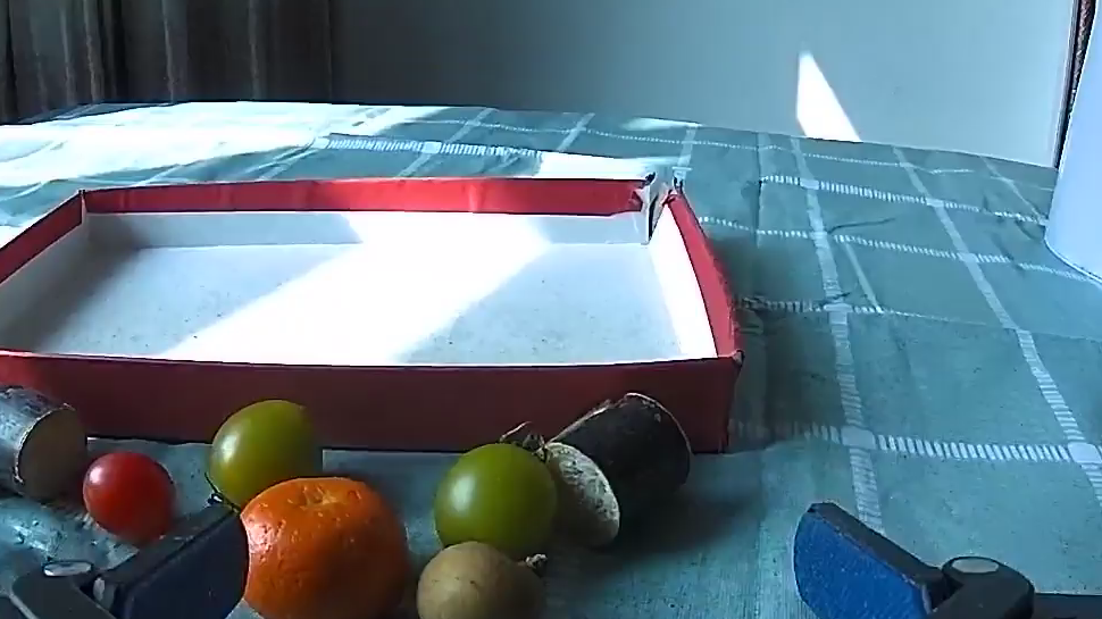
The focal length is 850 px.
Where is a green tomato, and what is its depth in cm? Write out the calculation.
Location: (497, 494)
Edge pixels: (438, 489), (556, 506)
Span in pixels = √((556 − 438)² + (506 − 489)²) = 119 px
Physical span ≈ 3.1 cm
Distance = focal length × physical span / span in pixels = 850 × 3.1 / 119 = 22.1 cm
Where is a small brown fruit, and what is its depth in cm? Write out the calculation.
Location: (477, 596)
Edge pixels: (418, 583), (541, 613)
Span in pixels = √((541 − 418)² + (613 − 583)²) = 127 px
Physical span ≈ 3.0 cm
Distance = focal length × physical span / span in pixels = 850 × 3.0 / 127 = 20.1 cm
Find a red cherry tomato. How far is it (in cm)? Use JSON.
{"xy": [131, 494], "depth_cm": 22.0}
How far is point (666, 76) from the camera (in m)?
1.229
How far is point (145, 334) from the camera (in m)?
0.343
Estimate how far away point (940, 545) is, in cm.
22.7
